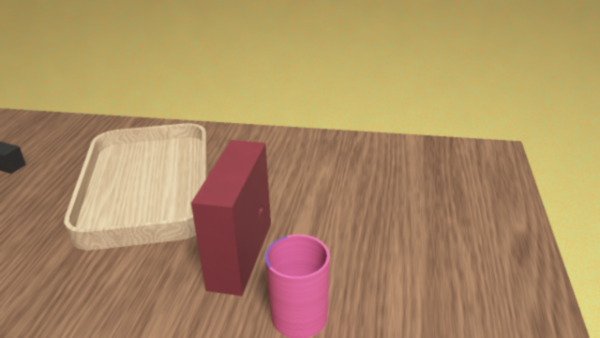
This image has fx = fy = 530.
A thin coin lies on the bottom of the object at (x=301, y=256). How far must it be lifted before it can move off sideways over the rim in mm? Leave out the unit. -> 64
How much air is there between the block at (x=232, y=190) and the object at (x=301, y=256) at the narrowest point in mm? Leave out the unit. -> 30
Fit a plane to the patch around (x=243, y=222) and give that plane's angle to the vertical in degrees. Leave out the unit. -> 0
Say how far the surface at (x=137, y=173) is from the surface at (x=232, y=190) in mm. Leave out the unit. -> 237
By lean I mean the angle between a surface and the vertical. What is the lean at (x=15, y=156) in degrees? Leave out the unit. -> 0
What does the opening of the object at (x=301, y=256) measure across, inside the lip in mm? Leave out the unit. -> 45
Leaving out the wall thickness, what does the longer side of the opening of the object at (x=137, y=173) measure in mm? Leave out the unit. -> 197
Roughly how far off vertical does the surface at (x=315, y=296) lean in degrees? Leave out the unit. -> 1
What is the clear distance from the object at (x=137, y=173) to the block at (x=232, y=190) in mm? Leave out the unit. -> 30
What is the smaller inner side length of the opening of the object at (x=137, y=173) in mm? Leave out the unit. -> 130
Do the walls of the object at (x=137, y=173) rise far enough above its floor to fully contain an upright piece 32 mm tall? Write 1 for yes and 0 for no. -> 0
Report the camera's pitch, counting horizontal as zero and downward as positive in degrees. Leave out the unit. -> 33
